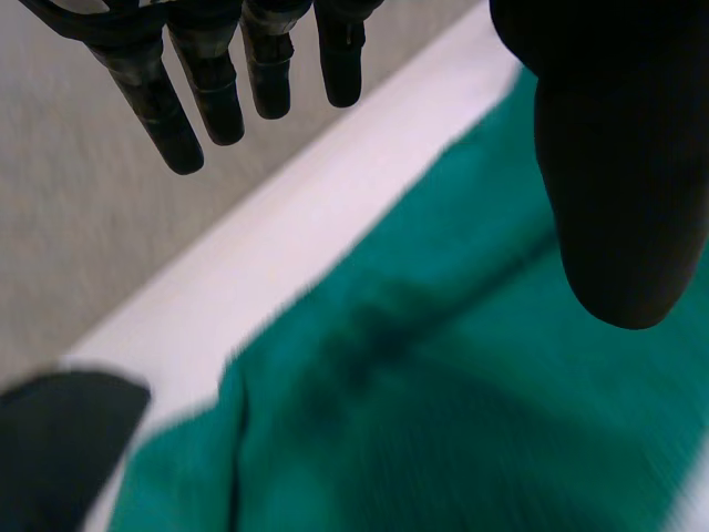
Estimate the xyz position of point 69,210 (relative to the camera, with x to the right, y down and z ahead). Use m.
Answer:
(-0.380, -0.079, 0.572)

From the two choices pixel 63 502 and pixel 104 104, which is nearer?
pixel 63 502

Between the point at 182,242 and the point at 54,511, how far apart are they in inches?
17.94

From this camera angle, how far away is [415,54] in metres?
0.85

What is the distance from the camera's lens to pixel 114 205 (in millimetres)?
599

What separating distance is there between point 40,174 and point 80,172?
0.142 ft

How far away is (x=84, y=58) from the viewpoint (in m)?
0.52

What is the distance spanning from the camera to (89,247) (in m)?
0.60

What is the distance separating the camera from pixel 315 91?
710 mm

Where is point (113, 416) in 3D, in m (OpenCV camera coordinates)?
(-0.186, 0.112, 0.331)

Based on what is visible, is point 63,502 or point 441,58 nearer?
point 63,502

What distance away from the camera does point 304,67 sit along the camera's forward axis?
0.69 metres

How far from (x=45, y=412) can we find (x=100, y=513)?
7.9cm

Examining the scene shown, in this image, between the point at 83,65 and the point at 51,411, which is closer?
the point at 51,411

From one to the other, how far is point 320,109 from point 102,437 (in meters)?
0.58

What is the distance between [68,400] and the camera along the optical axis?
12.45 inches

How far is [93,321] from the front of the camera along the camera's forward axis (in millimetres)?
636
